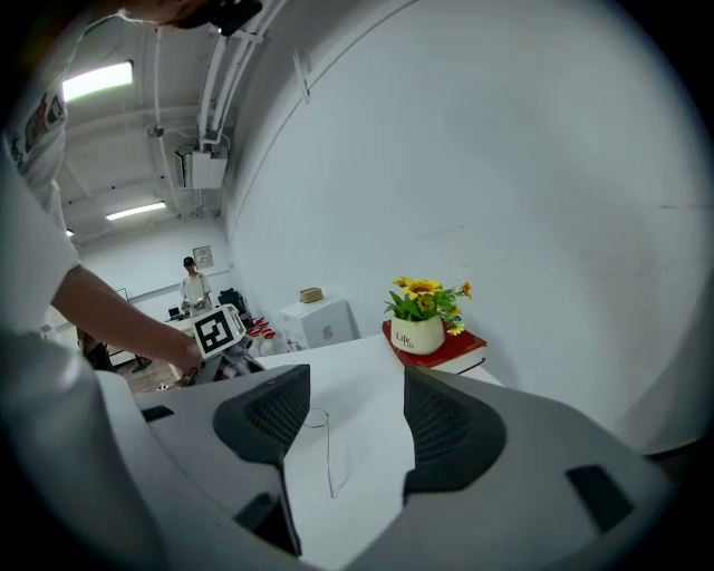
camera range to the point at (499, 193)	34.2 centimetres
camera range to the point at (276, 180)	121.2 centimetres
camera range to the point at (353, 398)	31.3 centimetres
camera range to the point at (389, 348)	47.2 centimetres
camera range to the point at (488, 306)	43.9 centimetres
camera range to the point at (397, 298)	37.3 centimetres
